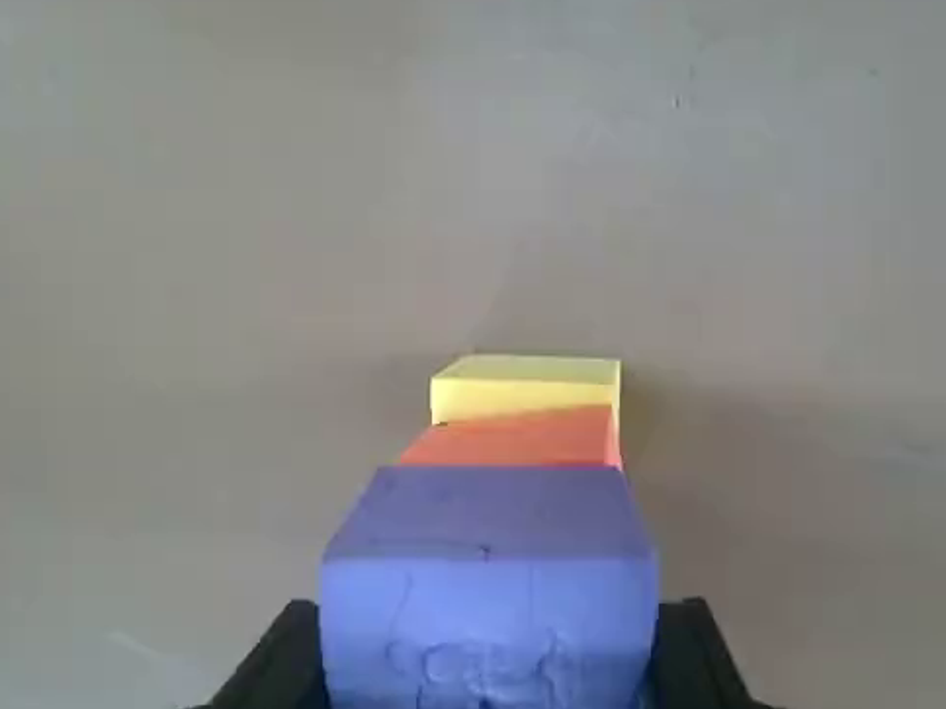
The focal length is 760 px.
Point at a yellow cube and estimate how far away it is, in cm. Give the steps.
Position in the image: (483, 385)
Opposite edges: (430, 388), (618, 388)
Span in pixels = 618 - 430 = 188 px
Real span ≈ 6.3 cm
Distance from the camera = focal length × real span / span in pixels = 760 × 6.3 / 188 = 25.5 cm
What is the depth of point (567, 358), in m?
0.299
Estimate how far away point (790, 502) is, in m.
0.302
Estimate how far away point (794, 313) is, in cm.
28.8
